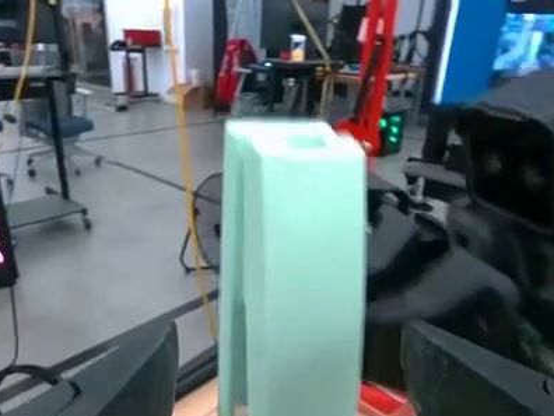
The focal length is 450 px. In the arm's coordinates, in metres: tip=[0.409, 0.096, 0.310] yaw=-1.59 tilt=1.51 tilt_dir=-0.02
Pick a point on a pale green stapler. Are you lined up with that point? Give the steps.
Pale green stapler: at (291, 293)
Where the gripper would land if it went straight down: (280, 393)
Gap right in the picture ≈ 0.001 m
Gap up in the picture ≈ 0.008 m
Picture right, in the arm's axes = (cos(yaw), sin(yaw)) = (cos(-1.59), sin(-1.59)) = (-0.019, -1.000)
Picture up, in the arm's axes = (-sin(yaw), cos(yaw)) = (1.000, -0.019)
Move = gap right × picture right + gap up × picture up = 0.001 × (-0.019, -1.000) + 0.008 × (1.000, -0.019) = (0.008, -0.001) m
Target = tip + move = (0.409, 0.096) + (0.008, -0.001) = (0.417, 0.095) m
Distance to move = √(0.008² + (-0.001)²) = 0.008 m
Lined up (within 0.02 m)? 0.008 < 0.02, so yes
